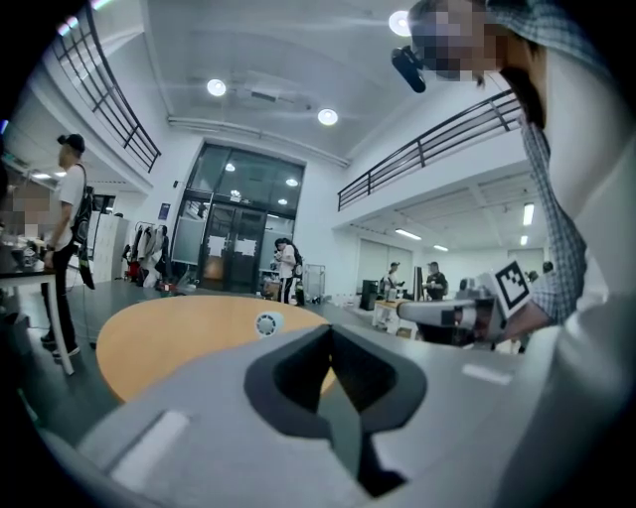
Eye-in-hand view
is the spot at [282, 190] further away than 2 meters from cam
Write 1 for yes and 0 for no.
1
How much distance separates the camera from the spot at [399, 182] (meters)? Round it. Just the number.
2.1
Length of the straight line joining the spot at [282, 190] and the spot at [227, 158] (meters)? Round it. Just the number.
1.7
Determine the distance from the spot at [218, 131] to the spot at [208, 287]. (Unit: meters) Round it. Just the number.
3.8
I want the one farther from the camera, the spot at [189, 281] or the spot at [334, 182].
spot at [334, 182]
